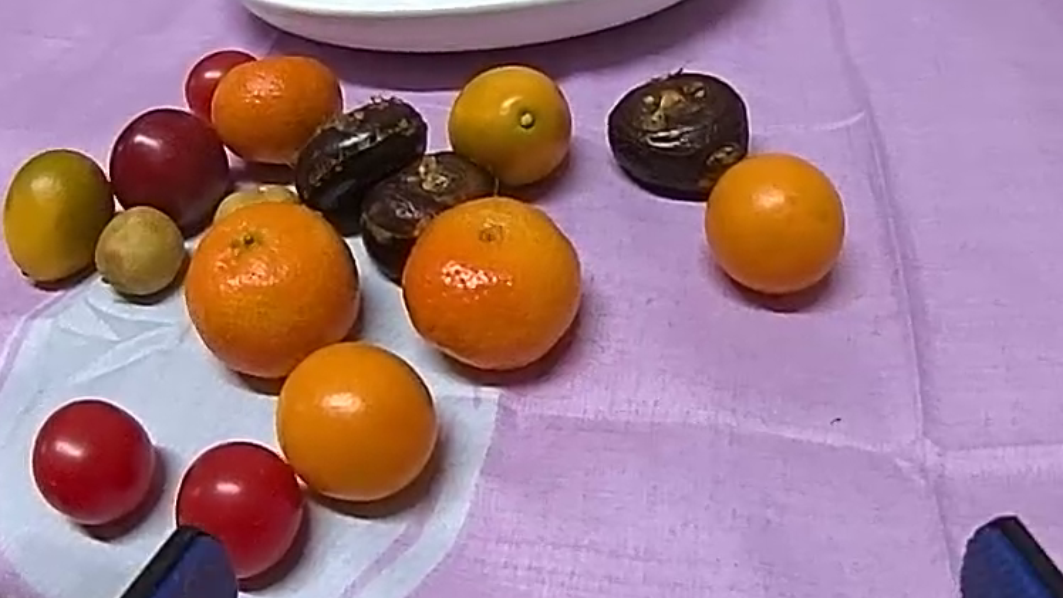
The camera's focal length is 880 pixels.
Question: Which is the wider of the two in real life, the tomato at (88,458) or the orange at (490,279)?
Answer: the orange

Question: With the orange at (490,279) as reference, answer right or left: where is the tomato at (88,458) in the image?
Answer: left

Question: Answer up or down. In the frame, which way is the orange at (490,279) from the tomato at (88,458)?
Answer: up

